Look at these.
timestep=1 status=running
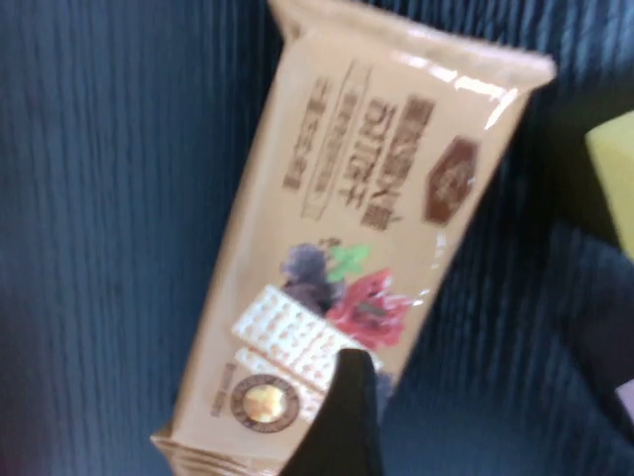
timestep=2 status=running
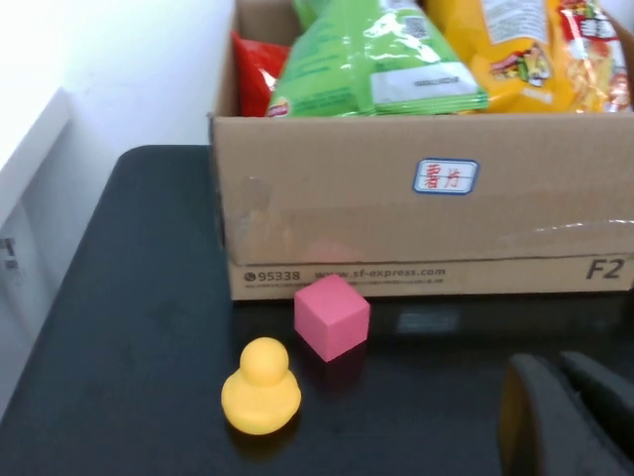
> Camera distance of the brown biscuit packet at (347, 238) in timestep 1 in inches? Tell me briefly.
About 5.3 inches.
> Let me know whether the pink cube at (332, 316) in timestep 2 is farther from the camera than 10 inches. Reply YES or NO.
YES
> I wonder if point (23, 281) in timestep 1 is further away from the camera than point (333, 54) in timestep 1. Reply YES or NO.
YES
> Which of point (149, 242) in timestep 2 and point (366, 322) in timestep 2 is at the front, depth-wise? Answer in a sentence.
That would be point (366, 322) in timestep 2.
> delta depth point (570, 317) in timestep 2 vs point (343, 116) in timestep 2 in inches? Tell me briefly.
2.5 inches, approximately.
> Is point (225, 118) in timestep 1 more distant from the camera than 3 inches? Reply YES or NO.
YES
